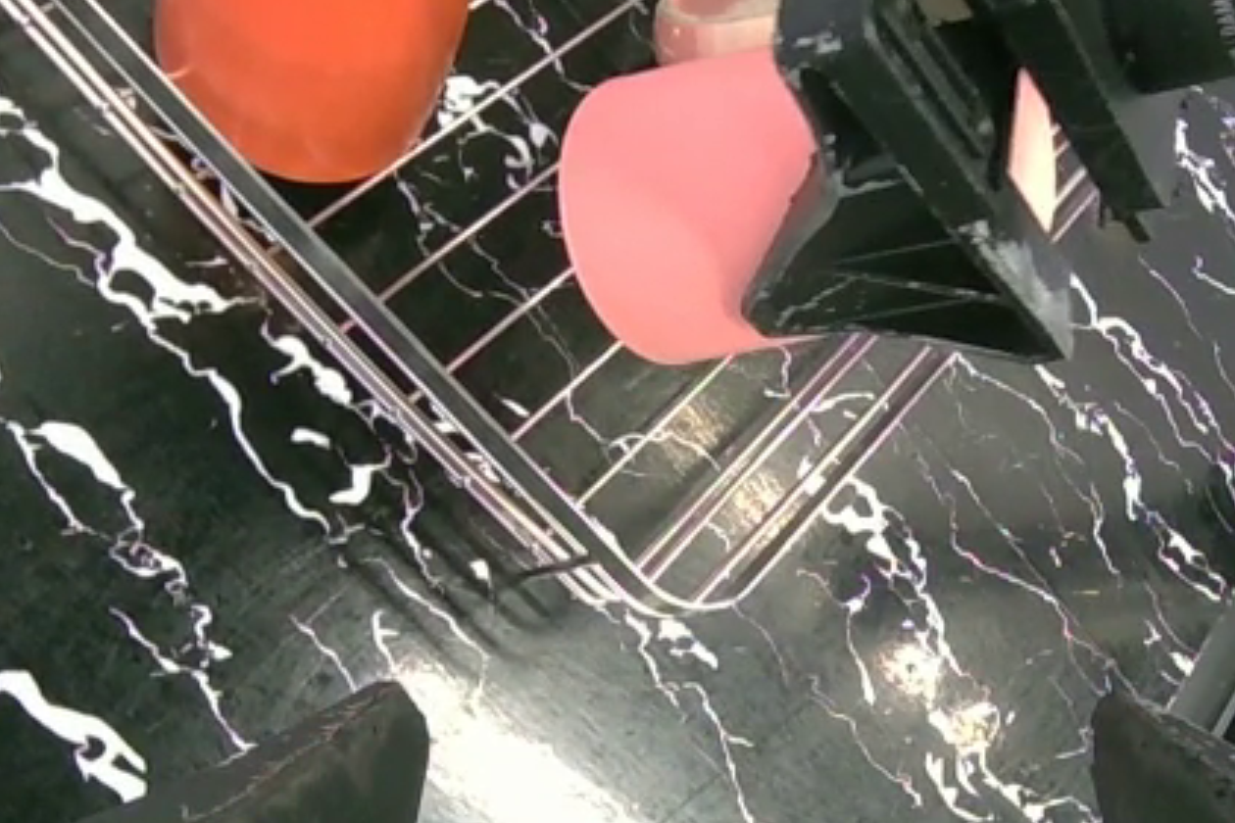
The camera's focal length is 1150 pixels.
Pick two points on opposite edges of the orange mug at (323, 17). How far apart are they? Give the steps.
Actual span ~ 8.8 cm
Endpoints: (157, 17), (466, 17)
Span in pixels = 466 - 157 = 309 px
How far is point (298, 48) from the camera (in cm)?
29.9
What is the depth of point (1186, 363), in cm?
57.6
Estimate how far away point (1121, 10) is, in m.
0.182
